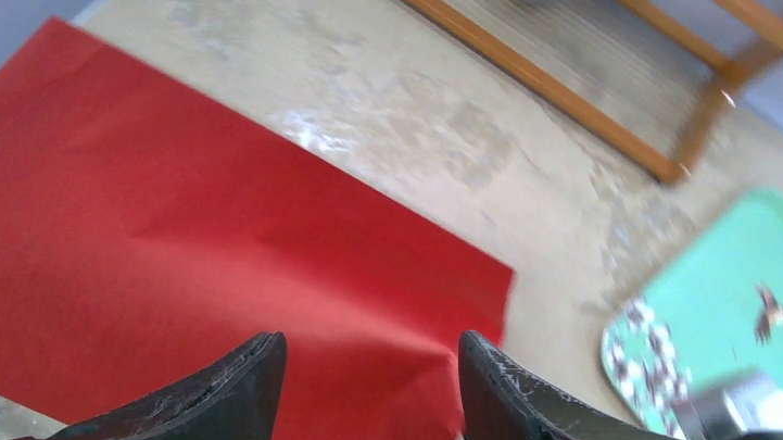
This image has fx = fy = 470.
Current distance from fingertips to the red paper at (148, 234)?
(A) 168 mm
(B) 40 mm
(C) 82 mm

A

